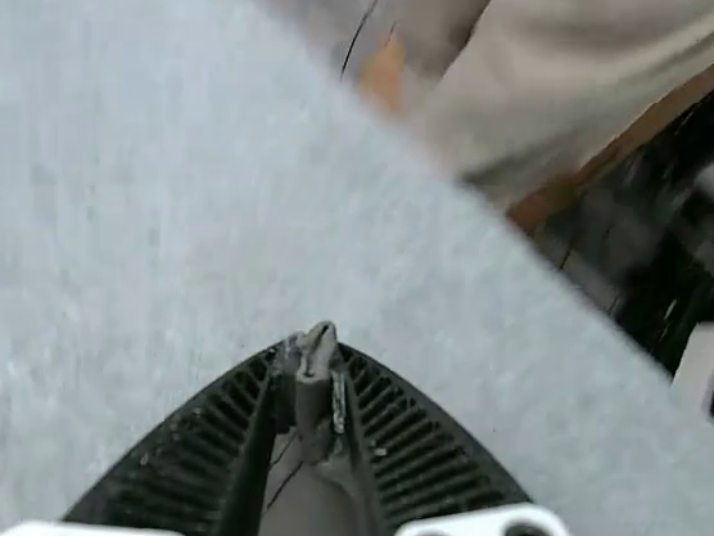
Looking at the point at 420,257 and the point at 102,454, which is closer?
the point at 102,454

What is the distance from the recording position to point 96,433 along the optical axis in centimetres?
34.1

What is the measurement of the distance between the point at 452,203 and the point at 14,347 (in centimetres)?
33.2

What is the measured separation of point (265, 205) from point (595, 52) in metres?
0.269

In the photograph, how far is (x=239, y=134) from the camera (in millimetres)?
461

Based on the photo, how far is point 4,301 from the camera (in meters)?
0.360

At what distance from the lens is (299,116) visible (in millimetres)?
485

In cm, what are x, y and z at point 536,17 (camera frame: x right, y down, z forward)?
(13.3, -18.6, 43.9)

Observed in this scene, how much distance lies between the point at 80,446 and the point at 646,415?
0.383 m

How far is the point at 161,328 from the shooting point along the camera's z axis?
37.7 cm

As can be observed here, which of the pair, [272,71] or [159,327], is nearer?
[159,327]

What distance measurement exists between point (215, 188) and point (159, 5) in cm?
19.2

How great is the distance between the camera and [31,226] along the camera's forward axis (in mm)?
385

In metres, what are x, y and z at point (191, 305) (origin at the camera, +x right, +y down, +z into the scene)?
(-0.111, 0.025, 0.389)

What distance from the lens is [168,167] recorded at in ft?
1.415

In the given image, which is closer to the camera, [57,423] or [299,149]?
[57,423]

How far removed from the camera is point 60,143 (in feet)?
1.370

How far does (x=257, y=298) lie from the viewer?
0.403 metres

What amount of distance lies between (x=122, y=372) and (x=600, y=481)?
0.321 meters

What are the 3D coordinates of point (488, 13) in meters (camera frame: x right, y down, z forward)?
(0.107, -0.208, 0.481)

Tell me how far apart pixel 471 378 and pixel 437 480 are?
336 millimetres
